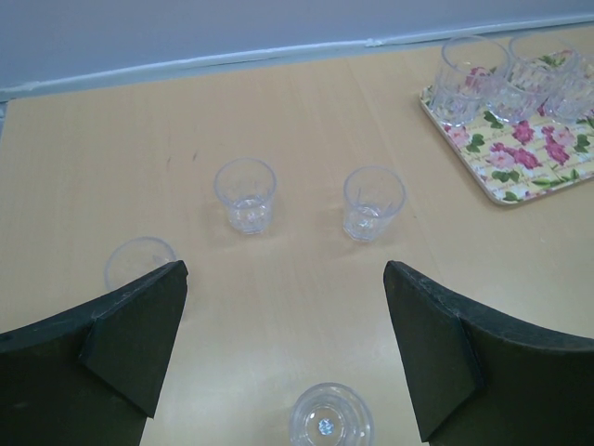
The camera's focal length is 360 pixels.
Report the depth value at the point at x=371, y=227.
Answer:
397 mm
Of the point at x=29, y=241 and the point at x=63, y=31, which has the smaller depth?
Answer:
the point at x=29, y=241
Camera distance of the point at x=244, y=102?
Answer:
525 mm
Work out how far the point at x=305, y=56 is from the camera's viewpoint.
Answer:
588 mm
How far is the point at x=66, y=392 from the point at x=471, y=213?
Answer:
454 mm
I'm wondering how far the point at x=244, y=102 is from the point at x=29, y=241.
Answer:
323 mm
